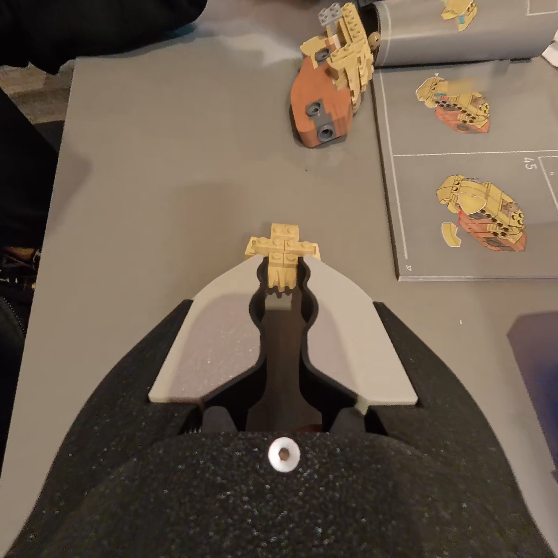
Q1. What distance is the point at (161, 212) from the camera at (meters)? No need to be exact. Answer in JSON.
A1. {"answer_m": 0.19}

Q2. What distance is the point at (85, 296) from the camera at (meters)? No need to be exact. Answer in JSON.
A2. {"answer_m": 0.17}

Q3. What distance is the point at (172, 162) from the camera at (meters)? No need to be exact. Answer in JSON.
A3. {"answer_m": 0.21}

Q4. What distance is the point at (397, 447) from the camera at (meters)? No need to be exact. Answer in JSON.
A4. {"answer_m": 0.05}

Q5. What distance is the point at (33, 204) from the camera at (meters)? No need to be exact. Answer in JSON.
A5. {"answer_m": 0.20}

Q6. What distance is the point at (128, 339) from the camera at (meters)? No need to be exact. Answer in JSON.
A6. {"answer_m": 0.16}

